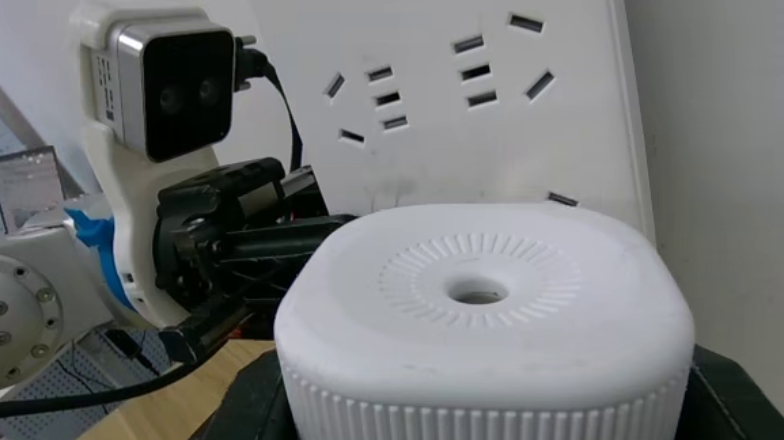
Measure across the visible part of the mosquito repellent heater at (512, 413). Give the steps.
Physical span ≈ 5.0 cm
Opposite edges: (292, 413), (680, 413)
Span in pixels = 680 − 292 = 388 px
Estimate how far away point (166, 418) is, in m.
0.524
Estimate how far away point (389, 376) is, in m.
0.060
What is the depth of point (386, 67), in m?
0.140
